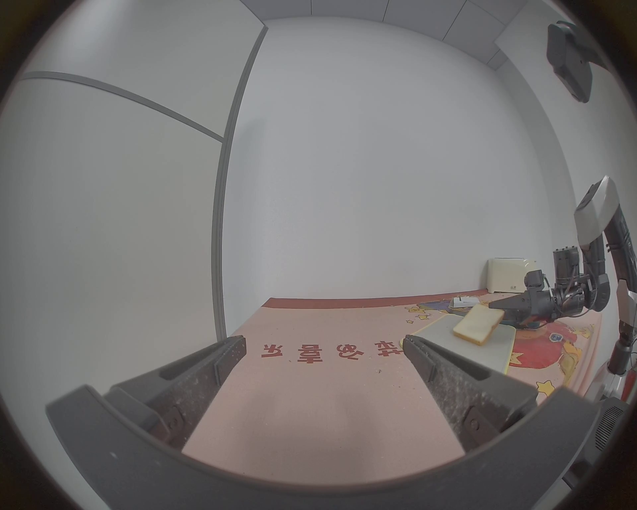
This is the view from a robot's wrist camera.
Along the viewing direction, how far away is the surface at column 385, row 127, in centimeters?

65.9 centimeters

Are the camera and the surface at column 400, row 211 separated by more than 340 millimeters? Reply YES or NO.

YES

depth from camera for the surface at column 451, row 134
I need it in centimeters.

66.1 centimeters

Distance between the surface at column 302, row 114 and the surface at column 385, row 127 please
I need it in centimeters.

38.4 centimeters

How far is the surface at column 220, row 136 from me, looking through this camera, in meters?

0.285 meters

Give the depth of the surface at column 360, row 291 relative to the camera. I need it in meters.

0.656 meters

